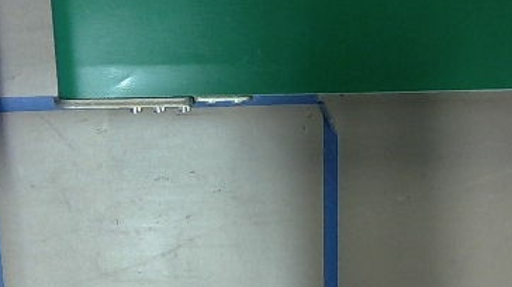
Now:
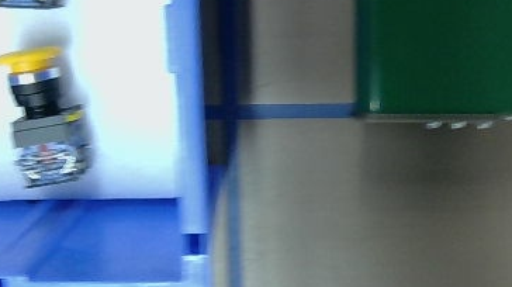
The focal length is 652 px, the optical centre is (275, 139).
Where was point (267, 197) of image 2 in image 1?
[20, 188]
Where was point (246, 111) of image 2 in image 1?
out of view
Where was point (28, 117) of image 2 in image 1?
out of view
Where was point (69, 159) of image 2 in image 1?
out of view
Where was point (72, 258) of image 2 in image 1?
out of view
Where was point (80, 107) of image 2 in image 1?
out of view
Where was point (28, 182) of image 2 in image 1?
out of view
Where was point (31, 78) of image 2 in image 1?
out of view
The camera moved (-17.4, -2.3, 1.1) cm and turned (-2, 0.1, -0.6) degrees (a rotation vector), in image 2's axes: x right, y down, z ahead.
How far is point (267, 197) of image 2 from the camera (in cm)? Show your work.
Same point in image 1: (20, 188)
Lens distortion: small
Corrected for the turn = (20, 188) rotated by (2, -0.1, 0.6) degrees = (19, 163)
Shift in x = 19 - 267 = -248 px
Pixels from centre = 19 - 275 = -256 px
Depth = (focal length · move right - pixels from centre · move ahead) / shift = (652 · (-17.4) - (-256) · 1.1) / (-248) = (-11344.8 - (-281.6)) / (-248) = -11063.2 / (-248) = 44.6 cm
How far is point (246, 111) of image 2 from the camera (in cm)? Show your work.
Same point in image 1: out of view, so can't triangulate
Estimated depth ≈ 43.3 cm
